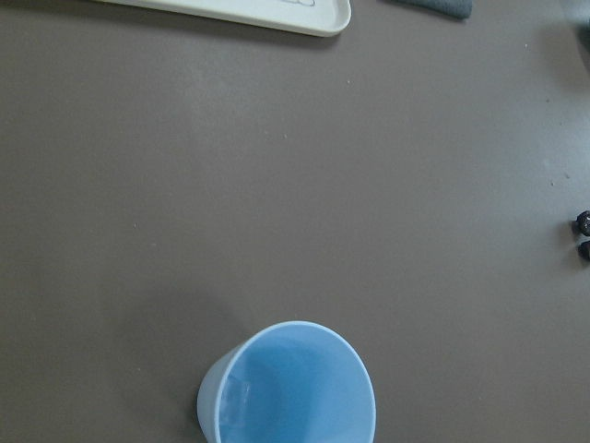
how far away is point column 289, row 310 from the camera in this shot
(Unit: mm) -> Maybe 287 mm.
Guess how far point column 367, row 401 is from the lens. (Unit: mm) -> Roughly 207 mm.
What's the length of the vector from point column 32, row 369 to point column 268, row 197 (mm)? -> Close to 172 mm.
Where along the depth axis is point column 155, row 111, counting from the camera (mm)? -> 289 mm or so.
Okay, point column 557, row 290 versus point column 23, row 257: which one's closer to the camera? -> I'd say point column 23, row 257.
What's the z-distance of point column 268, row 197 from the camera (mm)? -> Somewhere near 306 mm.
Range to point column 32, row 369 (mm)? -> About 219 mm from the camera.
